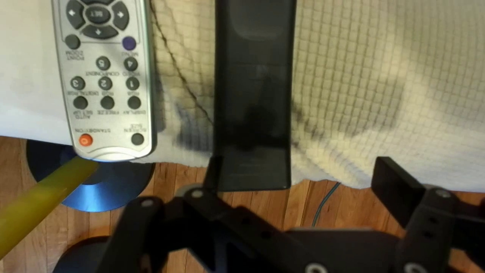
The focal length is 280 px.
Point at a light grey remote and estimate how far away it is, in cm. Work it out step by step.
Pixel: (103, 27)
Edges: (61, 82), (153, 74)
Span in pixels = sqrt((153 - 61)**2 + (82 - 74)**2) = 92 px
True span ~ 5.0 cm
Distance = focal length * true span / span in pixels = 280 * 5.0 / 92 = 15.2 cm
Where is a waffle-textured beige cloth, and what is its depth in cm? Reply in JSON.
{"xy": [389, 56], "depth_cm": 19.7}
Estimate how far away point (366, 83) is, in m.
0.199
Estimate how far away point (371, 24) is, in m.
0.193
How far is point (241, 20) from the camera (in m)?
0.161
